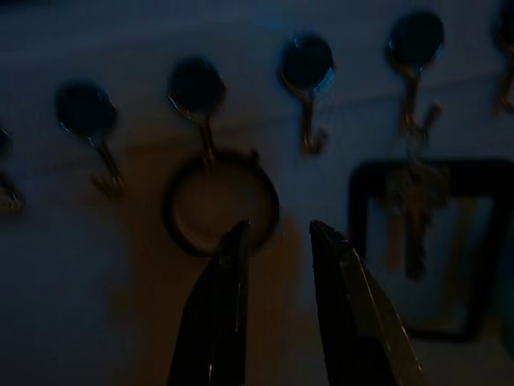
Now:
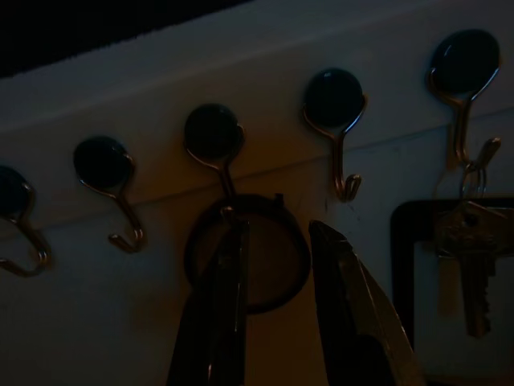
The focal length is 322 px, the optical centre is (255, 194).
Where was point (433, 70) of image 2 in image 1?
[390, 43]
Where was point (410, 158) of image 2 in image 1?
[369, 121]
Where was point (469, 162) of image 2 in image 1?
[416, 128]
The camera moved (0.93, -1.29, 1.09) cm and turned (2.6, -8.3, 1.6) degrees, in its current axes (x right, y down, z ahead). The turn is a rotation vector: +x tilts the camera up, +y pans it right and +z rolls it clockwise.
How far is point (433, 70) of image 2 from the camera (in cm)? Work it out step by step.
In image 1: (390, 43)
Lens distortion: small
Corrected for the turn = (390, 43) rotated by (-2.6, 8.3, -1.6) degrees = (441, 46)
Disparity in y = 46 - 70 = -24 px
Pixels from centre = 46 - 194 = -148 px
Depth = (focal length × move down - pixels from centre × move ahead) / disparity = (322 × (-1.29) - (-148) × 1.09) / (-24) = (-415.38 - (-161.32)) / (-24) = -254.06 / (-24) = 10.6 cm
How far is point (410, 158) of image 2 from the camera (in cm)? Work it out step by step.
In image 1: (369, 121)
Lens distortion: small
Corrected for the turn = (369, 121) rotated by (-2.6, 8.3, -1.6) degrees = (421, 128)
Disparity in y = 128 - 158 = -30 px
Pixels from centre = 128 - 194 = -66 px
Depth = (focal length × move down - pixels from centre × move ahead) / disparity = (322 × (-1.29) - (-66) × 1.09) / (-30) = (-415.38 - (-71.94)) / (-30) = -343.44 / (-30) = 11.4 cm
